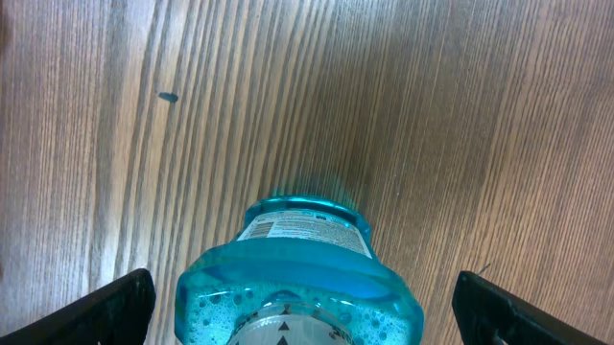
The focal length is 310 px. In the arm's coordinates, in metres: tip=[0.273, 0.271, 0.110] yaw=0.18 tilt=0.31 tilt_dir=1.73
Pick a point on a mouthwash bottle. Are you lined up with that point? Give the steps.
Mouthwash bottle: at (293, 287)
Where the gripper would land: (303, 285)
Error right in the picture ≈ -0.003 m
Error up in the picture ≈ 0.005 m
Picture right, in the arm's axes = (cos(yaw), sin(yaw)) = (cos(0.18), sin(0.18)) = (0.984, 0.179)
Picture up, in the arm's axes = (-sin(yaw), cos(yaw)) = (-0.179, 0.984)
Move = error right · picture right + error up · picture up = -0.003 · (0.984, 0.179) + 0.005 · (-0.179, 0.984) = (-0.004, 0.004) m
Target = tip + move = (0.273, 0.271) + (-0.004, 0.004) = (0.269, 0.275) m
Length of the move = √((-0.004)² + 0.004²) = 0.006 m
Lined up (within 0.02 m)? 0.006 < 0.02, so yes
